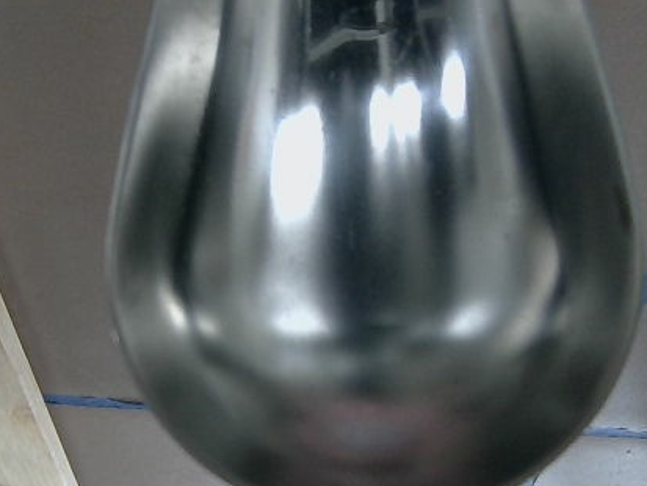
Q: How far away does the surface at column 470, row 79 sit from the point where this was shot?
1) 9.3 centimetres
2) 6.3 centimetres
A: 1
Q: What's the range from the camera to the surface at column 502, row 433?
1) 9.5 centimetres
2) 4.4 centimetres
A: 1
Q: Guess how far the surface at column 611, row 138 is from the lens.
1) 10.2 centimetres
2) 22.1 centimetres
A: 1
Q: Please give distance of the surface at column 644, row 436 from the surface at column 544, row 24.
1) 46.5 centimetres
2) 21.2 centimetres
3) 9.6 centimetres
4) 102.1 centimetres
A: 1
